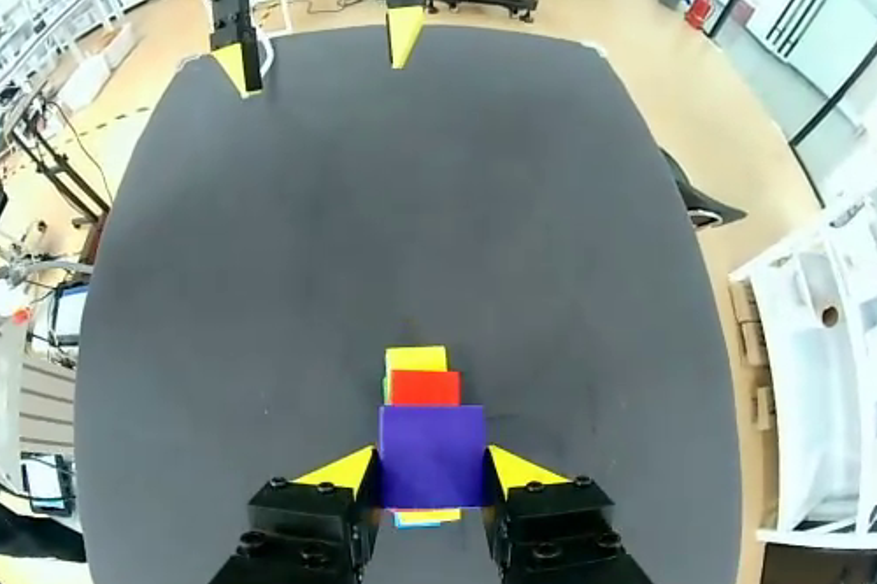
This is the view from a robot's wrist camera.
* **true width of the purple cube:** 4 cm.
